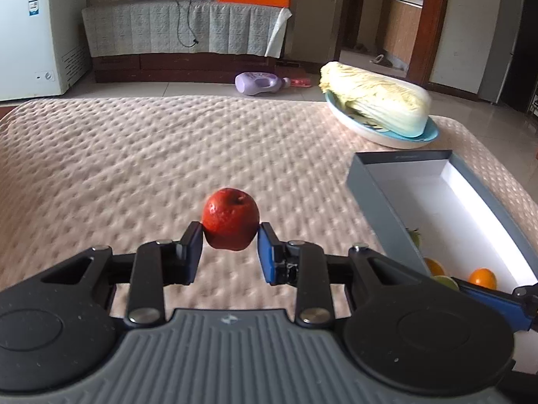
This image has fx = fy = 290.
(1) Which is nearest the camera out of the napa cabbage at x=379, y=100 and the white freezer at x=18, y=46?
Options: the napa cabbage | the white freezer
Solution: the napa cabbage
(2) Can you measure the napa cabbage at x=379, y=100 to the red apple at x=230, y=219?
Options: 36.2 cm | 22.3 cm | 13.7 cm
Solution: 36.2 cm
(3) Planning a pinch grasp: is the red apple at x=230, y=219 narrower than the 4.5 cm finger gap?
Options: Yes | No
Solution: Yes
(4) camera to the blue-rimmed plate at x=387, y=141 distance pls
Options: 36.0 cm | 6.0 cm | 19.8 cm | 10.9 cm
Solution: 36.0 cm
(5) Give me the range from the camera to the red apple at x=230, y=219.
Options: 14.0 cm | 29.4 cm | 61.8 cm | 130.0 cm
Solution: 14.0 cm
